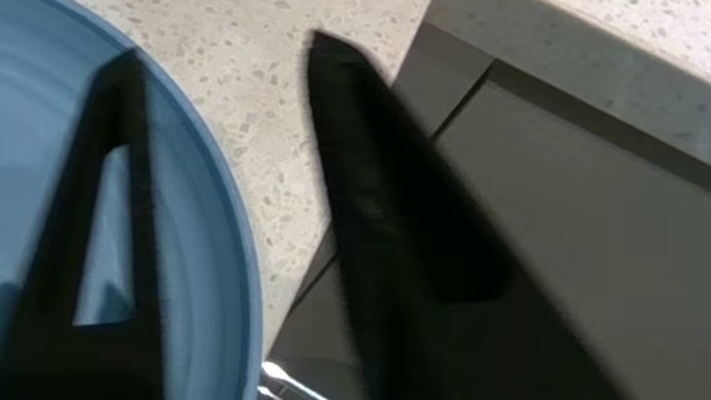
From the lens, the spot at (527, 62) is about 357 mm away.
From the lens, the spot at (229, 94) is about 265 mm away.
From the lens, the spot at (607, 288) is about 484 mm away.
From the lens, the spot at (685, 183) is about 400 mm away.
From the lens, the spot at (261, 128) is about 263 mm away.
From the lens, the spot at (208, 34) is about 272 mm away.
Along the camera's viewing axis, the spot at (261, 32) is 280 mm out.
